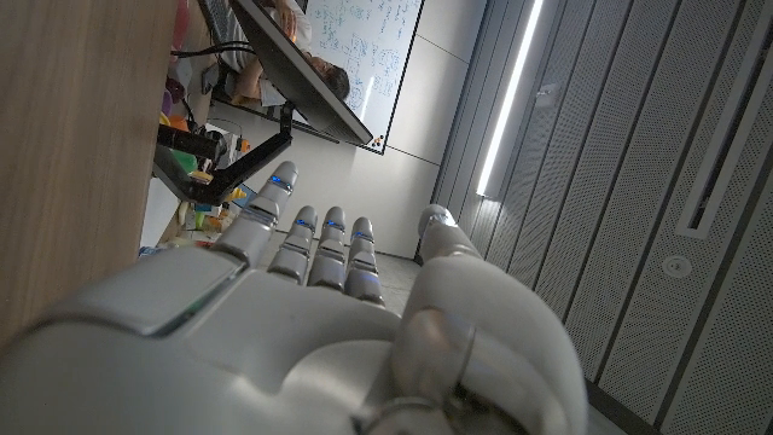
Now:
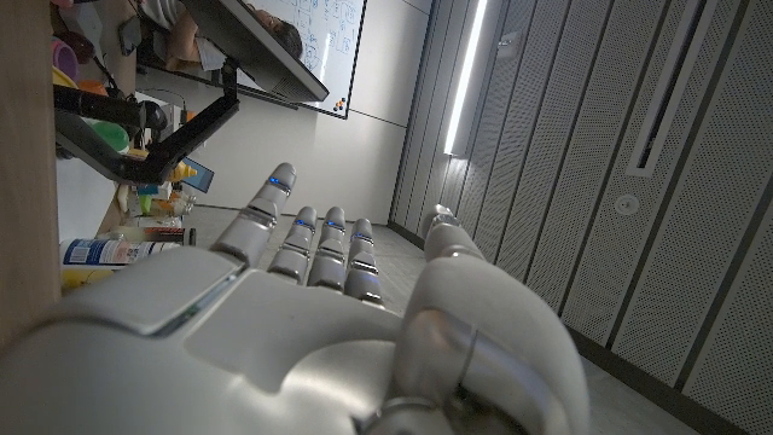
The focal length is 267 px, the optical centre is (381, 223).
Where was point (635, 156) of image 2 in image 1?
[686, 215]
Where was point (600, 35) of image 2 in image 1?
[645, 91]
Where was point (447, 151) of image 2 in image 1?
[480, 192]
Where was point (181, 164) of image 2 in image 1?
[236, 189]
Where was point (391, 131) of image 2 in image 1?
[425, 168]
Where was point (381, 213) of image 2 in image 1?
[408, 246]
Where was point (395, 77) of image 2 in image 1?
[432, 119]
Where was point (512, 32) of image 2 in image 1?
[552, 83]
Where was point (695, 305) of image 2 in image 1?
out of view
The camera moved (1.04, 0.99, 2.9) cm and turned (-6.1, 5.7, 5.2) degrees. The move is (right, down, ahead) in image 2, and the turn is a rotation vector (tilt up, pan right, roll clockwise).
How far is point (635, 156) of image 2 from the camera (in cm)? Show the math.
Match in image 1: (686, 215)
Lens distortion: small
With the camera's turn undone = (686, 215) rotated by (6.1, -5.7, -5.2) degrees = (631, 164)
Disparity in y = 164 - 156 = 8 px, too small to triangulate
Estimated depth ≈ 104.1 cm
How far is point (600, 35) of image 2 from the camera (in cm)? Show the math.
Match in image 1: (645, 91)
Lens distortion: small, but non-square pixels can throw off triangulation
Estimated depth ≈ 116.4 cm
